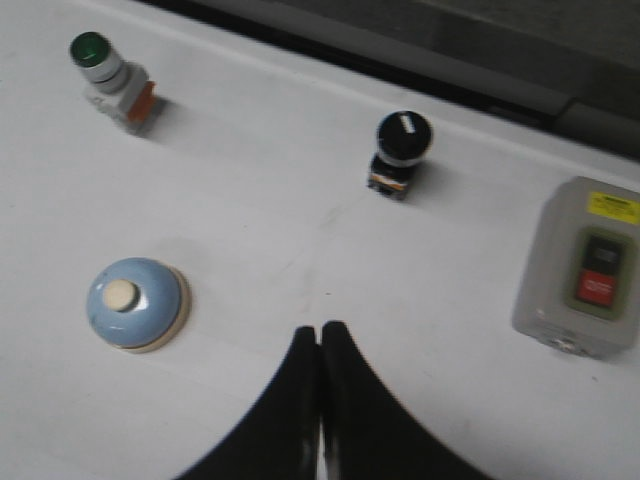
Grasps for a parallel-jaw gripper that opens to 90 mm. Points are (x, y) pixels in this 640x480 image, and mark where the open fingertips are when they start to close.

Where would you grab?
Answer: [[358, 147], [439, 168]]

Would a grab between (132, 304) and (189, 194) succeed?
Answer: No

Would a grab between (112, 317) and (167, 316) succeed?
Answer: No

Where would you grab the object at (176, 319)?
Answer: [[114, 365], [170, 250]]

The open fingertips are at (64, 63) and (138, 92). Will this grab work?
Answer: Yes

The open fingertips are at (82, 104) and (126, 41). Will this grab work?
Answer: Yes

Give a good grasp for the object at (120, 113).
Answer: [[87, 109], [129, 40]]

